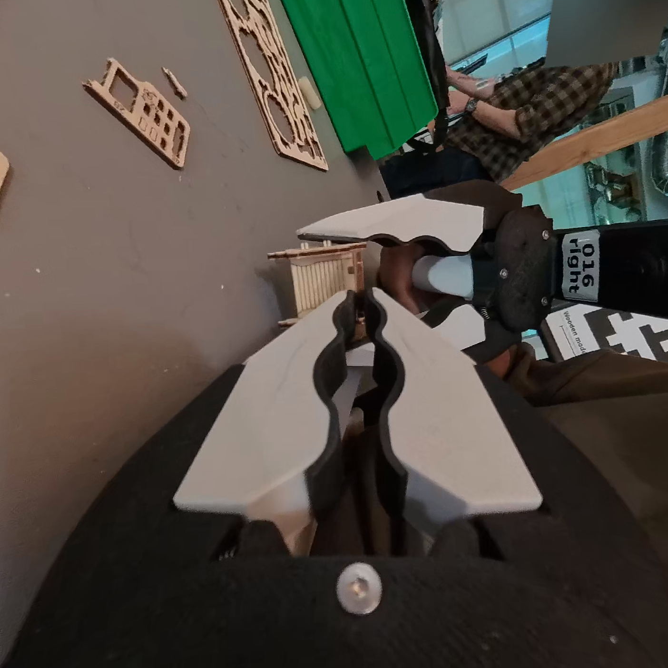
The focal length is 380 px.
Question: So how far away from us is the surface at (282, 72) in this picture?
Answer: Estimated at 0.296m.

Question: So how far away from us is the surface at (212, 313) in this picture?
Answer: Estimated at 0.156m.

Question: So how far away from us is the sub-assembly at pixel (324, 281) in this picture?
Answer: Estimated at 0.158m.

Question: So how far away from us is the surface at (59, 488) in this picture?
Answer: Estimated at 0.095m.

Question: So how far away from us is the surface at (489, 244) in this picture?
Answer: Estimated at 0.205m.

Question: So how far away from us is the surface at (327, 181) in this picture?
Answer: Estimated at 0.326m.

